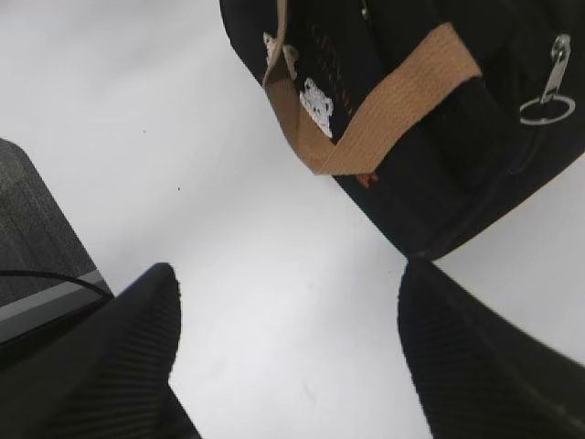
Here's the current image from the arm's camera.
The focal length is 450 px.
[INFO] L/R of the zipper near (548, 91) w.r.t. gripper: right
[INFO] axial distance tip to the zipper near (548, 91): 3.9 inches
